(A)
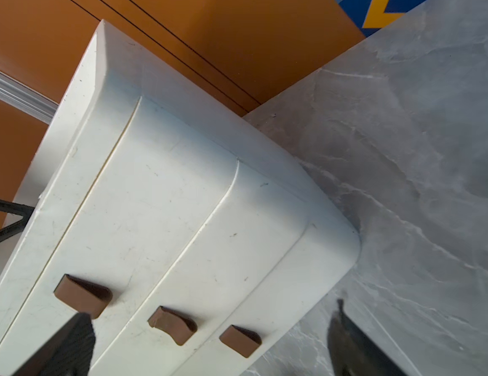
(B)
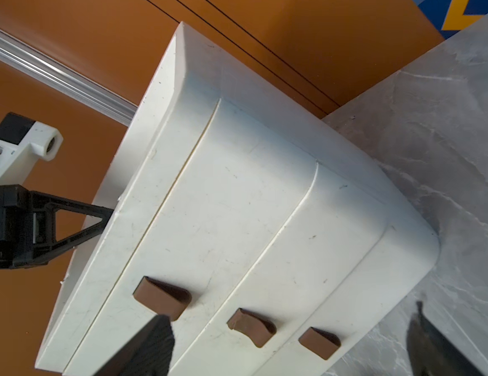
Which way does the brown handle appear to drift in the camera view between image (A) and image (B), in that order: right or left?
right

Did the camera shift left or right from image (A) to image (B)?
left

